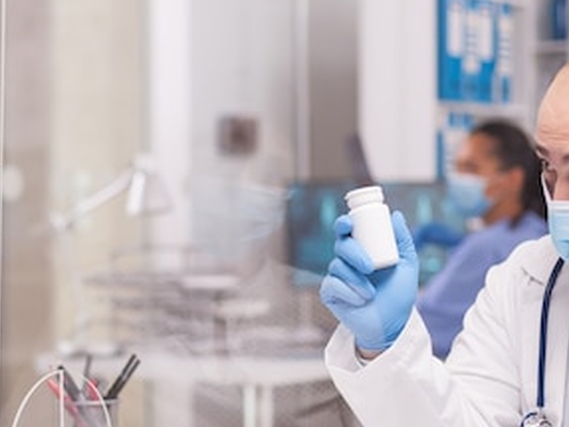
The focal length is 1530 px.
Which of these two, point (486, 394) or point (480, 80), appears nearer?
point (486, 394)

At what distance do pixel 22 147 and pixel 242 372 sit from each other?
2.90 feet

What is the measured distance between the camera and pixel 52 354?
4030 mm

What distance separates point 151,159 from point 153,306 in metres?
0.61

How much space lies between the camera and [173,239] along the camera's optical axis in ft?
15.7

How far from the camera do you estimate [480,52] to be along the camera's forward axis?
554 cm

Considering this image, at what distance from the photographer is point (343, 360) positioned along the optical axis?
6.32 ft

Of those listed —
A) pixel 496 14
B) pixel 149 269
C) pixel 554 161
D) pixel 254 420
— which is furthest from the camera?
pixel 496 14

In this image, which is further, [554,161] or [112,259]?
[112,259]

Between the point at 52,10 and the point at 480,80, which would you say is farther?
the point at 480,80

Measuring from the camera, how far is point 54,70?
4327mm

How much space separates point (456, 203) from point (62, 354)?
1437mm

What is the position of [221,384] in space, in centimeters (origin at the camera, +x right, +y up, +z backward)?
(-17, -45, -405)

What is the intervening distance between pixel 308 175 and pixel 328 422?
2.58 meters

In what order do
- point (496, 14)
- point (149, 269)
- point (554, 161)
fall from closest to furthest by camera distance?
point (554, 161), point (149, 269), point (496, 14)

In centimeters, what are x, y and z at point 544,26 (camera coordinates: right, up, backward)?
(95, 68, -573)

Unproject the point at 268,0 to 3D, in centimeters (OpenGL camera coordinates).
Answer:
(-6, 76, -555)

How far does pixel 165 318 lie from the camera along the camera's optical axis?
13.8 feet

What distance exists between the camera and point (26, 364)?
4021 mm

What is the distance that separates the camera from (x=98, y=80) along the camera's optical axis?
177 inches

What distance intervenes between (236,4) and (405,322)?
363 cm

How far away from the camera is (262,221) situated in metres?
5.09

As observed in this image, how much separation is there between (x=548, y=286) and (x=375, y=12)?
363 cm
